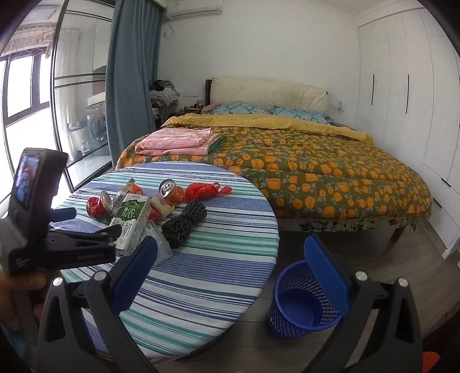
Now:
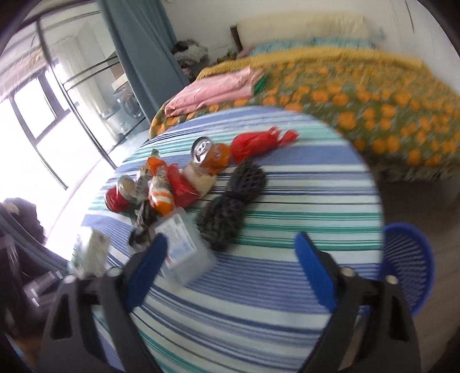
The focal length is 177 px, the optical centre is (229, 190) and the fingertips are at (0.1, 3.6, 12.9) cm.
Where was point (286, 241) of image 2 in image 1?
[215, 247]
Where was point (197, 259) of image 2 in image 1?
[161, 250]
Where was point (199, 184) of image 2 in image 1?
[163, 209]
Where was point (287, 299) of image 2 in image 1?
[213, 276]
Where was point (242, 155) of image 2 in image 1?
[192, 197]
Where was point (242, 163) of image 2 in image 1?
[192, 201]
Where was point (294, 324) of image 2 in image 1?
[216, 289]
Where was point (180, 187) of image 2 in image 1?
[149, 208]
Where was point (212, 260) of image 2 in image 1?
[169, 253]
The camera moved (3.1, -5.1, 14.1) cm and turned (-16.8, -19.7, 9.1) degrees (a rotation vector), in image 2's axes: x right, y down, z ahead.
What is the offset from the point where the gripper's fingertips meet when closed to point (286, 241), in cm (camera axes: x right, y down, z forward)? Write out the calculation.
In image 1: (215, 247)
Lens distortion: small
Corrected for the turn = (215, 247) rotated by (16.8, 19.7, -9.1) degrees = (282, 191)
Parallax in y = 191 − 241 = -50 px
Pixels from centre = 191 − 190 = 1 px
Depth = (focal length × move down − pixels from centre × move ahead) / parallax = (177 × (-5.1) − 1 × 14.1) / (-50) = (-902.7 − 14.1) / (-50) = -916.8 / (-50) = 18.3 cm
Right of the camera ≈ 6.3 cm
Down from the camera ≈ 5.7 cm
Offset = (right, down, depth) − fingertips = (6.3, 5.7, 18.3) − (0.1, 3.6, 12.9) = (6.2, 2.1, 5.4) cm
Would closing now pinch that exact spot? no
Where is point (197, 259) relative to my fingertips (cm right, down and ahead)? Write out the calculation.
In image 1: (161, 250)
Lens distortion: too large to triangulate
Estimated depth ≈ 17.4 cm
Right of the camera ≈ -3.4 cm
Down from the camera ≈ 7.3 cm
Offset = (right, down, depth) − fingertips = (-3.4, 7.3, 17.4) − (0.1, 3.6, 12.9) = (-3.5, 3.7, 4.5) cm
Would closing now pinch that exact spot? no
